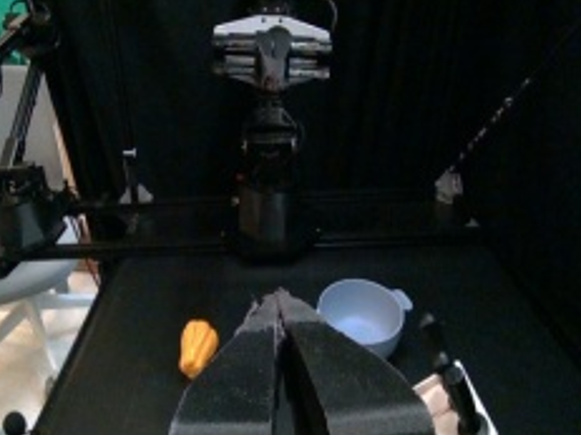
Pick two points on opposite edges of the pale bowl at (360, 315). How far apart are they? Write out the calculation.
True size ≈ 11.9 cm
Opposite edges: (325, 291), (402, 329)
Size in pixels = √((402 - 325)² + (329 - 291)²) = 86 px
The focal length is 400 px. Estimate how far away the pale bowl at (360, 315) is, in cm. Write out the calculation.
Depth = focal length × true size / size in pixels = 400 × 11.9 / 86 = 55.3 cm
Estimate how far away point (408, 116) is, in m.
0.870
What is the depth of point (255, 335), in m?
0.109
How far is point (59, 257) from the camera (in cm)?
79.1
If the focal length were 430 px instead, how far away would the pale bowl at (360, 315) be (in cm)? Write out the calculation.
Depth = focal length × true size / size in pixels = 430 × 11.9 / 86 = 59.5 cm
